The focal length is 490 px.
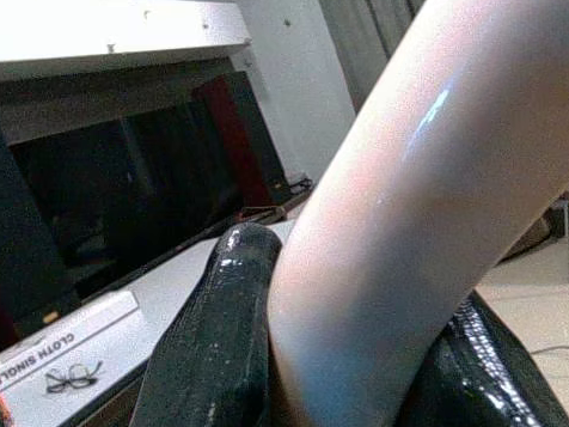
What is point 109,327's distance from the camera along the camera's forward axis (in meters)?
1.168

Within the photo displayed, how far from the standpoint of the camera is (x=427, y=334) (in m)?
0.061

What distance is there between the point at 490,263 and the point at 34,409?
1.057 meters

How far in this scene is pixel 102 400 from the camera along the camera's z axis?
2.714 feet

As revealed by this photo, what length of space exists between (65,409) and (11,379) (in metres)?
0.257

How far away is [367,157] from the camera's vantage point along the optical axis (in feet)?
0.201

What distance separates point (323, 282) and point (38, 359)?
1190 mm

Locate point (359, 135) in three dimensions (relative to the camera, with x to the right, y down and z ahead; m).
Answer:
(0.010, -0.010, 0.064)

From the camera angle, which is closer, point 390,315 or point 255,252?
point 390,315

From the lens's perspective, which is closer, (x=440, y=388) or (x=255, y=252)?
(x=440, y=388)

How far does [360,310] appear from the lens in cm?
6.0

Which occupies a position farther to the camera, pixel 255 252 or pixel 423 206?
pixel 255 252

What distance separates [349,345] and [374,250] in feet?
0.041

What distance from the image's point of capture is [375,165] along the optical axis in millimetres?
60

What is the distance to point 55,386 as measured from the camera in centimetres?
99.1

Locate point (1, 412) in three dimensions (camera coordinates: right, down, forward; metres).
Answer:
(-0.490, 0.344, 0.836)

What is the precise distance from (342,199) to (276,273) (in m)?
0.016

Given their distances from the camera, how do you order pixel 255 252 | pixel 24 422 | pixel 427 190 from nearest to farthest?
pixel 427 190
pixel 255 252
pixel 24 422

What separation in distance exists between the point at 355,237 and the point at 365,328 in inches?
0.45

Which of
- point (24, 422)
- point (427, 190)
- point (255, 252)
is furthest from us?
point (24, 422)

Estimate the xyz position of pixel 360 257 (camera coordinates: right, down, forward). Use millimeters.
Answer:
(9, 5, 60)

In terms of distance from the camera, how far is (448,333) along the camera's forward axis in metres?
0.062

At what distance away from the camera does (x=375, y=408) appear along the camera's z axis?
6.4cm
